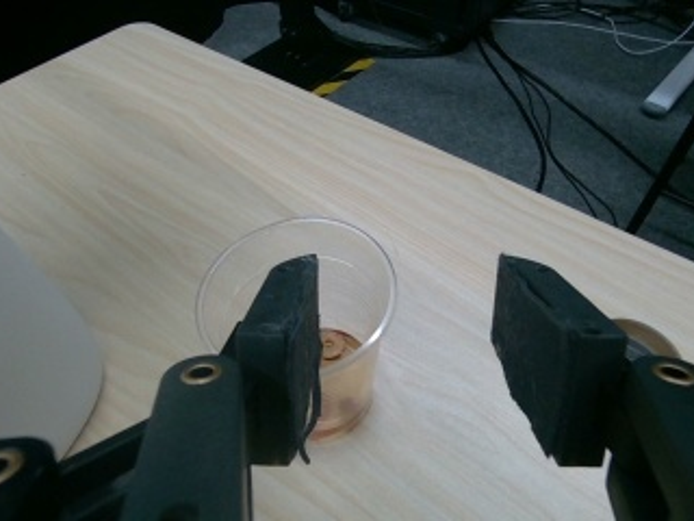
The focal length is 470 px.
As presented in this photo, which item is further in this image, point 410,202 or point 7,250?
point 410,202

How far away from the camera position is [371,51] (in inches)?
62.87

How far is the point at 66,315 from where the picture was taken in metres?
0.23

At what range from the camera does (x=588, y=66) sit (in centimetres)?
150.1

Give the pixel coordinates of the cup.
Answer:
[356,376]

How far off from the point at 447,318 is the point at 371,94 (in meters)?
1.32

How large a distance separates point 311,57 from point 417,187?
1.40 m

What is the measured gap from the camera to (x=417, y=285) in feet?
0.91

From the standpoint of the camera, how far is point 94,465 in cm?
6.3

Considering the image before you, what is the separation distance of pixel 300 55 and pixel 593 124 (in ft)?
3.10

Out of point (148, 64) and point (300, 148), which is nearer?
point (300, 148)

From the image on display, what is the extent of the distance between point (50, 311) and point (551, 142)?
4.353ft

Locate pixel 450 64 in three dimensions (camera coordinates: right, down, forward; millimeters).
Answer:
(344, -652, 1548)

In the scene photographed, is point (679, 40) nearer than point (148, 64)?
No

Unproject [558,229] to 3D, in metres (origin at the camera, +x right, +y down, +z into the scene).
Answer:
(0.136, -0.020, 0.297)

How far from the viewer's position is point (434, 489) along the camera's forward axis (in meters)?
0.21

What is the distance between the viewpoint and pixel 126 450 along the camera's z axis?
0.07 meters

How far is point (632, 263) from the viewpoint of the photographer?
27.7cm
